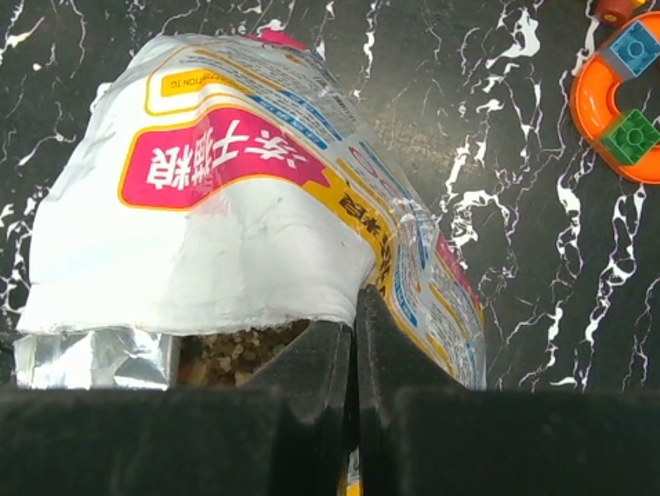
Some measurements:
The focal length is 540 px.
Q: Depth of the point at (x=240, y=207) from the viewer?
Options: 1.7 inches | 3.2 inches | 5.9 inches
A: 5.9 inches
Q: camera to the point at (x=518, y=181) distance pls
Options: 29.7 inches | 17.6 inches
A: 17.6 inches
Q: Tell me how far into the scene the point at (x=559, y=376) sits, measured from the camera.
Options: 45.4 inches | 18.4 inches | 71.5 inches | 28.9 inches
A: 18.4 inches
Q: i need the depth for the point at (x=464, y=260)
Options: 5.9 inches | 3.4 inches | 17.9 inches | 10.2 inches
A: 17.9 inches
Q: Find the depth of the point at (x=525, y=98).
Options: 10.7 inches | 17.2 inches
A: 17.2 inches
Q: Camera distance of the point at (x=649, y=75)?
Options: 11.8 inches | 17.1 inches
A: 17.1 inches
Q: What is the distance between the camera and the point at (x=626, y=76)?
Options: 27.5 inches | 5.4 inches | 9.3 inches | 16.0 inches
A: 16.0 inches
